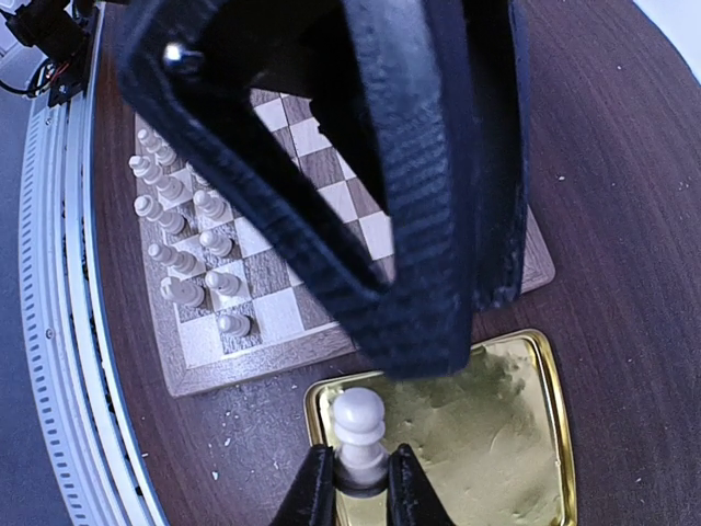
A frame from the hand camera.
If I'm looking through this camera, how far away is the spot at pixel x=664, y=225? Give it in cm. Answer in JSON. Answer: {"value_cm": 25.3}
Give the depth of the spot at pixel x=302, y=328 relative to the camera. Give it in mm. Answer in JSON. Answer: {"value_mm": 238}
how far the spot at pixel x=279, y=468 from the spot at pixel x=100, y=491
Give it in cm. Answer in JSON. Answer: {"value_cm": 19.0}
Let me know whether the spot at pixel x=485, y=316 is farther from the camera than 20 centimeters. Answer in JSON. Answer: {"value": true}
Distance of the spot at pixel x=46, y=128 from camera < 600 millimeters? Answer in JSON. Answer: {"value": true}
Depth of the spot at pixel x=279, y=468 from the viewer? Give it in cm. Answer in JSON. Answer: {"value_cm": 24.1}
